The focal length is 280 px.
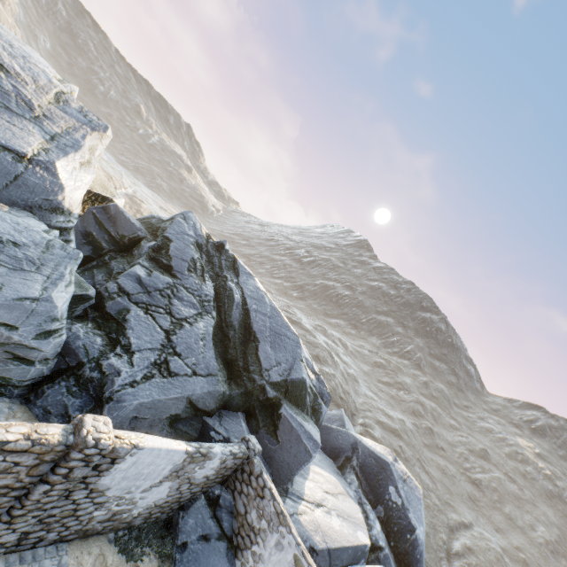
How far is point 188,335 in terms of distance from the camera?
11414 mm

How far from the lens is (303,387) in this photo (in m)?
14.7

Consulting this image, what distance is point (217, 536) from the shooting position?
8812 millimetres

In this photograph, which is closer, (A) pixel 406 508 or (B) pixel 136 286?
(B) pixel 136 286

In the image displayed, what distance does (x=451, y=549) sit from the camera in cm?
2722

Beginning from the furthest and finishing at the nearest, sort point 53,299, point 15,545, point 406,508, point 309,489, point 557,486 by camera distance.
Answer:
point 557,486, point 406,508, point 309,489, point 53,299, point 15,545

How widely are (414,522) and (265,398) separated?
1038 cm

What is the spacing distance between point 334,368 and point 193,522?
32.0 meters

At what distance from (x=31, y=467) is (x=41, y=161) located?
10.5 m

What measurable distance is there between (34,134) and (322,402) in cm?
1849

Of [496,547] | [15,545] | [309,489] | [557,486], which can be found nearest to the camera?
[15,545]

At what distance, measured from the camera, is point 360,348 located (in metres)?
65.4

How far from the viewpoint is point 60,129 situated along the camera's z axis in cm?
1248

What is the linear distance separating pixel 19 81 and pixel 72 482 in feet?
51.5

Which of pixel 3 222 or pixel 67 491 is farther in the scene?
pixel 3 222

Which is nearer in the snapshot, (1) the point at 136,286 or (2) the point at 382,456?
(1) the point at 136,286

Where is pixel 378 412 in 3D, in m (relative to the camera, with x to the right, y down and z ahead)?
(13.42, 18.16, 39.94)

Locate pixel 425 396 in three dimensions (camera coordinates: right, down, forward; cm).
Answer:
(3083, 2449, 6147)

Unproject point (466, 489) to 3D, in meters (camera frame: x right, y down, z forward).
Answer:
(25.81, 29.06, 40.00)

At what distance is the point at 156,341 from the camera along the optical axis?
406 inches

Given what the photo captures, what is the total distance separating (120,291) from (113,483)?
6528 millimetres

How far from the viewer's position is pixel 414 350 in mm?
76062

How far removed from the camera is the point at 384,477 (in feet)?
52.1
